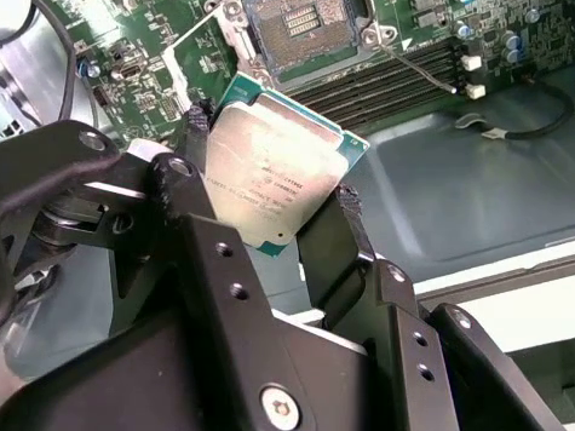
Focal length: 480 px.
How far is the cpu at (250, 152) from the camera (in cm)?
15.3
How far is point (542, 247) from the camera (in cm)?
21.0
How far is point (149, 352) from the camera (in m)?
0.069
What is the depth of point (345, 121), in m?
0.325
